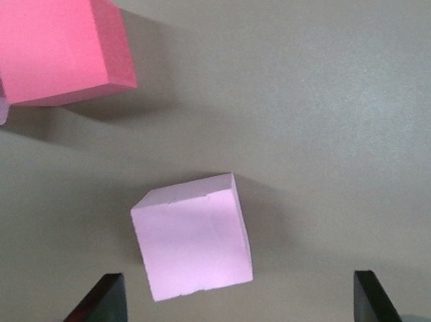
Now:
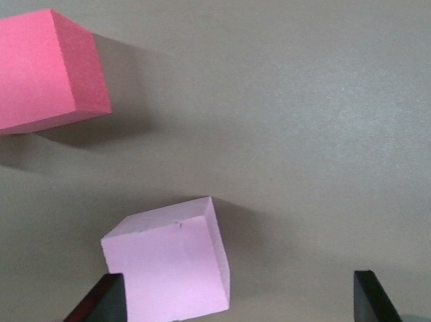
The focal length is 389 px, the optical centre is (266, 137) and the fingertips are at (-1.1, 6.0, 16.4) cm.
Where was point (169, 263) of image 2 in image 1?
[196, 234]
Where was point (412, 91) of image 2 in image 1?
out of view
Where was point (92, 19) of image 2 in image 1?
out of view
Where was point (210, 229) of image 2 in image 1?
[236, 203]
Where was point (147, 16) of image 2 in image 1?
out of view
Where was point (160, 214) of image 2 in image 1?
[186, 188]
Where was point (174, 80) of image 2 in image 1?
[199, 57]
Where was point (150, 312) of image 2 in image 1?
[178, 281]
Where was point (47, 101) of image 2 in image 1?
[80, 73]
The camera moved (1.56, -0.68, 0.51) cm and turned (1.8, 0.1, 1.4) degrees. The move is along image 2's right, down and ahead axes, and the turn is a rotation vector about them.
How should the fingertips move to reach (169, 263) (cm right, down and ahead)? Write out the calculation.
In image 1: (196, 234)
Lens distortion: small
Without the rotation = (196, 234) rotated by (-1.8, -0.1, -1.4) degrees = (197, 249)
Disparity in x = 197 − 169 = 28 px
Pixels from centre = 197 − 266 = -69 px
Depth = (focal length × move right − pixels from centre × move ahead) ÷ disparity = (389 × 1.56 − (-69) × 0.51) ÷ 28 = (606.84 − (-35.19)) ÷ 28 = 642.03 ÷ 28 = 22.9 cm
Right of the camera = (x − centre x) × depth ÷ focal length = (169 − 266) × 22.9 ÷ 389 = -5.7 cm
Down from the camera = (y − centre y) × depth ÷ focal length = (263 − 137) × 22.9 ÷ 389 = 7.4 cm
Offset = (right, down, depth) − fingertips = (-5.7, 7.4, 22.9) − (-1.1, 6.0, 16.4) = (-4.6, 1.4, 6.5) cm
Between the fingers? no
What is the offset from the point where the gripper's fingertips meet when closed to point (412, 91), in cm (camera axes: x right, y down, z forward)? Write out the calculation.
In image 1: out of view, so can't triangulate
Estimated depth ≈ 29.3 cm
Right of the camera = (x − centre x) × depth ÷ focal length = (412 − 266) × 29.3 ÷ 389 = 11.0 cm
Down from the camera = (y − centre y) × depth ÷ focal length = (91 − 137) × 29.3 ÷ 389 = -3.5 cm
Offset = (right, down, depth) − fingertips = (11.0, -3.5, 29.3) − (-1.1, 6.0, 16.4) = (12.1, -9.5, 12.9) cm
Between the fingers? no
